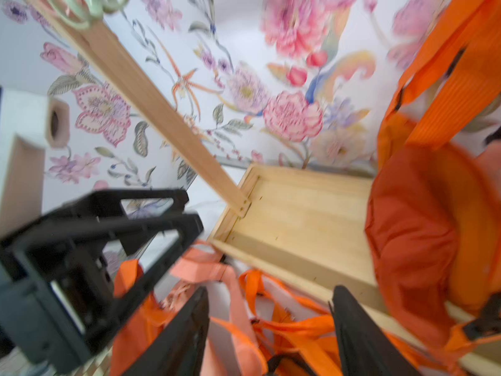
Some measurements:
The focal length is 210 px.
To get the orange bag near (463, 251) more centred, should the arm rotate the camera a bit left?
no

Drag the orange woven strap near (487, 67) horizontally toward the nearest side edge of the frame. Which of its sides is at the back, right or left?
left

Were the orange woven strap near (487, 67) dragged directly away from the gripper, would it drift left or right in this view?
right

